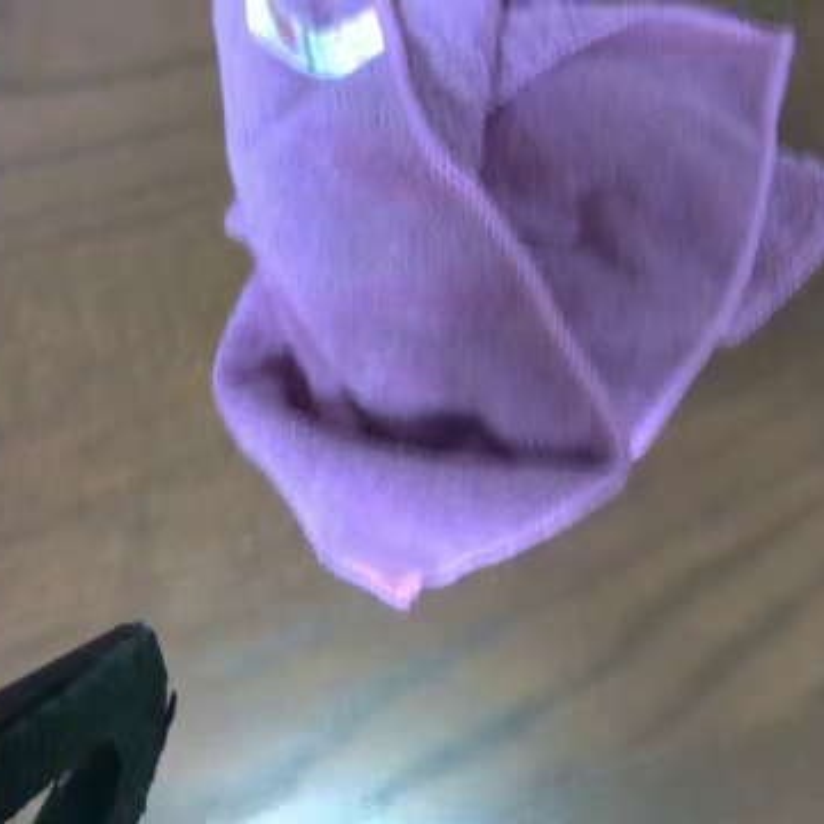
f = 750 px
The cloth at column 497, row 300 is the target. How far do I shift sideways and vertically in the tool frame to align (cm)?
0.4 left, 2.2 up

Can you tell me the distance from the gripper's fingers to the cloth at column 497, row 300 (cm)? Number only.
10.0

